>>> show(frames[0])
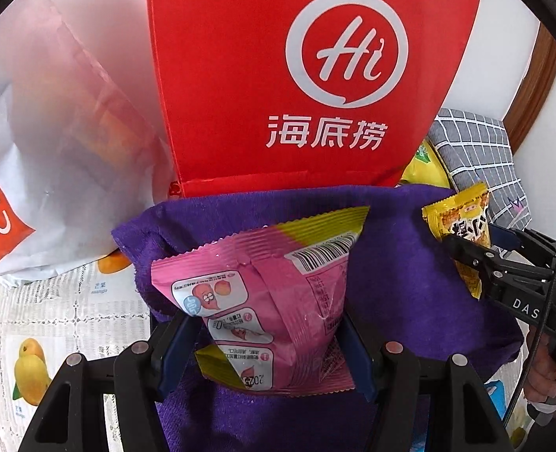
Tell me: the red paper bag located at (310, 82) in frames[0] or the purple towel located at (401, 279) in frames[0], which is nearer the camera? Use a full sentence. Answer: Between the red paper bag located at (310, 82) in frames[0] and the purple towel located at (401, 279) in frames[0], the one more in the foreground is the red paper bag.
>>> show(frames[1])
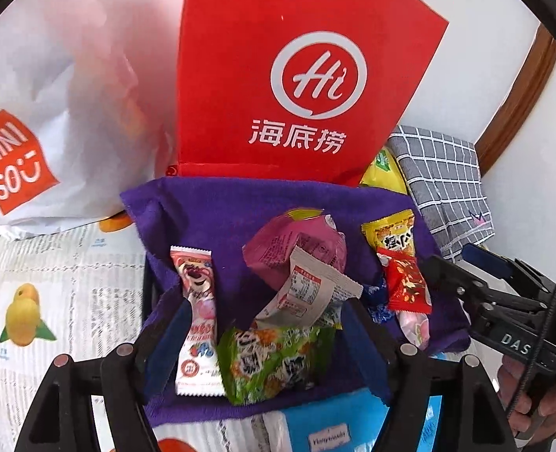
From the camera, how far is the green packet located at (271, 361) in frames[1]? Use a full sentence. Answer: Relative to the camera, the green packet located at (271, 361) in frames[1] sits at a depth of 13.3 cm.
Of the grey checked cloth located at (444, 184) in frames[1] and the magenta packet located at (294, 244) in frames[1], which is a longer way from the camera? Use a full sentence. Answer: For the grey checked cloth located at (444, 184) in frames[1] versus the magenta packet located at (294, 244) in frames[1], the deeper object is the grey checked cloth.
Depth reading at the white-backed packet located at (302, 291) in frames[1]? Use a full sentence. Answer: The depth at the white-backed packet located at (302, 291) in frames[1] is 16.8 cm.
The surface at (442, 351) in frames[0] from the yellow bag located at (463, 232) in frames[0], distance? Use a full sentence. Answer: Going straight from the surface at (442, 351) in frames[0] to the yellow bag located at (463, 232) in frames[0] covers 10.7 cm.
